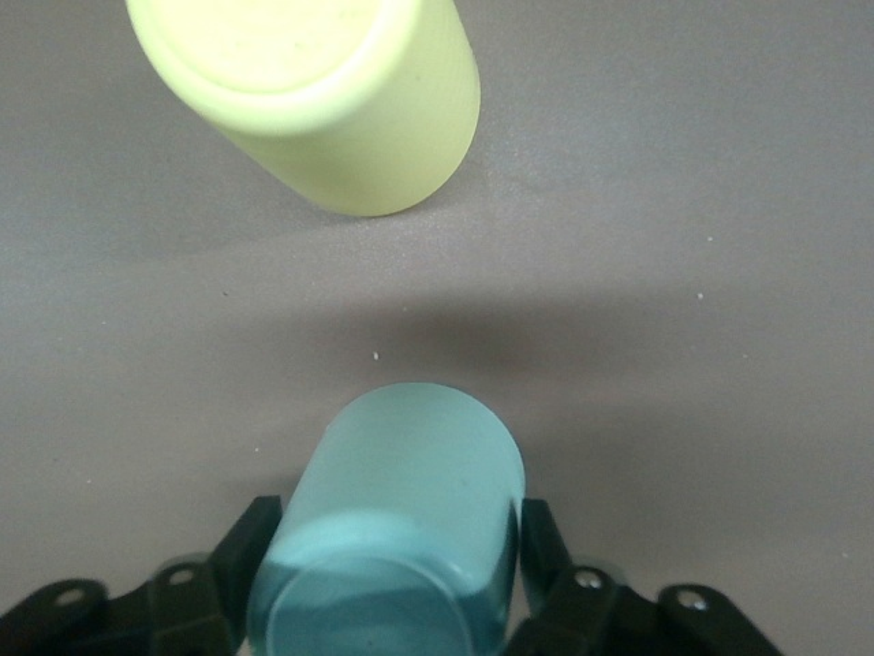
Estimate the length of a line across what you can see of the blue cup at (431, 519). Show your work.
Real size ≈ 6.2 cm
Opposite edges: (283, 519), (518, 519)
Apparent size = 518 - 283 = 235 px
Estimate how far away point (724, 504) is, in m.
0.183
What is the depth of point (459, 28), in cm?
13.7
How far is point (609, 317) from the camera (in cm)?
17.9
